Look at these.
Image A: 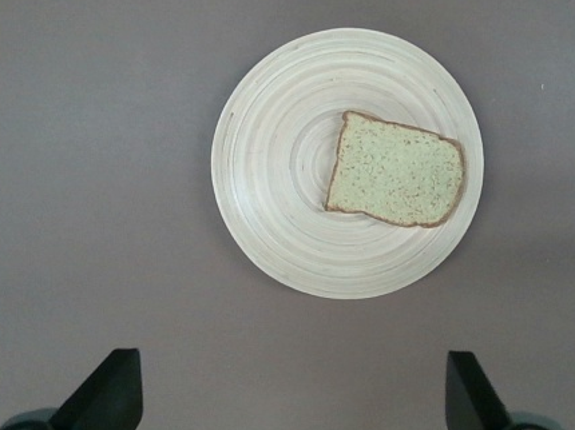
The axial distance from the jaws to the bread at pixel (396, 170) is 0.422 metres.
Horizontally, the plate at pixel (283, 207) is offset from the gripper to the left.
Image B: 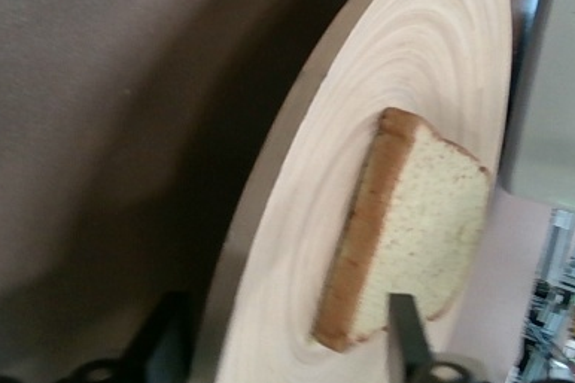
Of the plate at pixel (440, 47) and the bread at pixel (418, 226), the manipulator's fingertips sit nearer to the bread.
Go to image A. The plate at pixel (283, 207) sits 0.608 metres from the camera.
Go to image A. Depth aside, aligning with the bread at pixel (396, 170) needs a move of 0.088 metres right and 0.043 metres up.
